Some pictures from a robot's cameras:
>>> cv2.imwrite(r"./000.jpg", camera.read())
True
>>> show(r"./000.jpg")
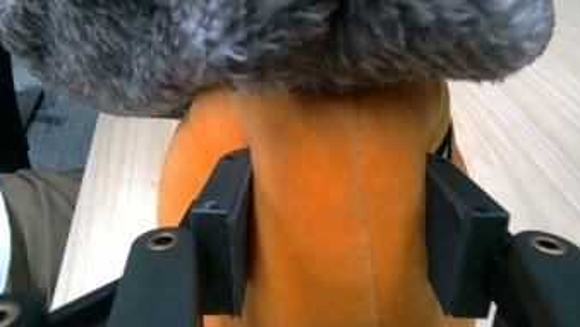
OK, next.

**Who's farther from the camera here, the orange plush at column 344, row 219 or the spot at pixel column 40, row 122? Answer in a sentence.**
Of the orange plush at column 344, row 219 and the spot at pixel column 40, row 122, the more remote from the camera is the spot at pixel column 40, row 122.

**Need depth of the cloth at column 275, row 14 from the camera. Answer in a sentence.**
The distance from the camera to the cloth at column 275, row 14 is 65 mm.

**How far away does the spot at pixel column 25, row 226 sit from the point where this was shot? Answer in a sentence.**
From the look of it, the spot at pixel column 25, row 226 is 290 mm from the camera.

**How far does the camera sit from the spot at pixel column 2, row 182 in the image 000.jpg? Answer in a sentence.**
The camera sees the spot at pixel column 2, row 182 in the image 000.jpg at a depth of 312 mm.

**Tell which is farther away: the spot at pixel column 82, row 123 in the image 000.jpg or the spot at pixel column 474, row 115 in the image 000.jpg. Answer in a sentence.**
Of the spot at pixel column 82, row 123 in the image 000.jpg and the spot at pixel column 474, row 115 in the image 000.jpg, the more remote from the camera is the spot at pixel column 82, row 123 in the image 000.jpg.

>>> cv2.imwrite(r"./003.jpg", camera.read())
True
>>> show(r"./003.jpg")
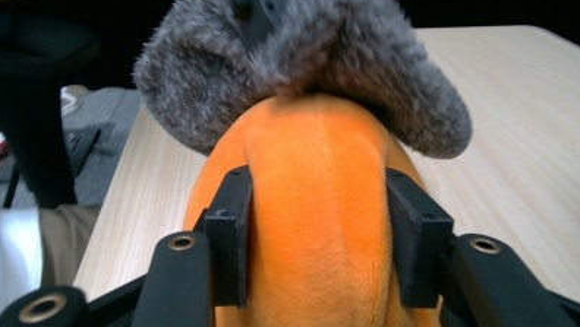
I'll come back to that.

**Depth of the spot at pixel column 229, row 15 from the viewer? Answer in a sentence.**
Looking through the camera, the spot at pixel column 229, row 15 is about 126 mm away.

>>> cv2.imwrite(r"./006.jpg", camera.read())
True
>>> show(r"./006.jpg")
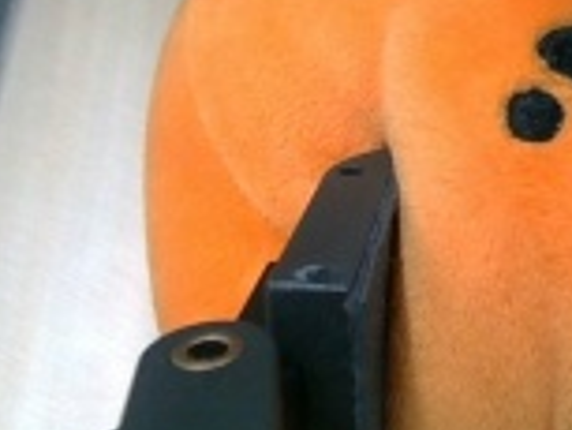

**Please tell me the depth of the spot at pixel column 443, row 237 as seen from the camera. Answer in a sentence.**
The distance between the camera and the spot at pixel column 443, row 237 comes out to 80 mm.

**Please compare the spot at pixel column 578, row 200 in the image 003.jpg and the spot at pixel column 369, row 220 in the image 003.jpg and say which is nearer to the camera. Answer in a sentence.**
Comparing how far the spot at pixel column 578, row 200 in the image 003.jpg and the spot at pixel column 369, row 220 in the image 003.jpg are from the camera, the nearer is the spot at pixel column 369, row 220 in the image 003.jpg.

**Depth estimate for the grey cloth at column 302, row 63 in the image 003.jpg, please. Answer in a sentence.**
Along the camera's viewing axis, the grey cloth at column 302, row 63 in the image 003.jpg is 94 mm out.

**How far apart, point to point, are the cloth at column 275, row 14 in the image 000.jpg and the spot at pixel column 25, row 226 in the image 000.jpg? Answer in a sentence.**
The estimated distance from the spot at pixel column 25, row 226 in the image 000.jpg to the cloth at column 275, row 14 in the image 000.jpg is 312 mm.

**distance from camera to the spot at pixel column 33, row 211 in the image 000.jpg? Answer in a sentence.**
The range from the camera to the spot at pixel column 33, row 211 in the image 000.jpg is 299 mm.

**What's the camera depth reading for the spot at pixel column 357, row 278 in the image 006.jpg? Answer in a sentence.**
The spot at pixel column 357, row 278 in the image 006.jpg is at a depth of 71 mm.

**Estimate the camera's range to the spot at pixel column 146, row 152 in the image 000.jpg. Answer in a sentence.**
The spot at pixel column 146, row 152 in the image 000.jpg sits 243 mm from the camera.

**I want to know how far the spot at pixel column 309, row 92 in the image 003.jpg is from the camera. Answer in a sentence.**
The camera is separated from the spot at pixel column 309, row 92 in the image 003.jpg by 107 mm.

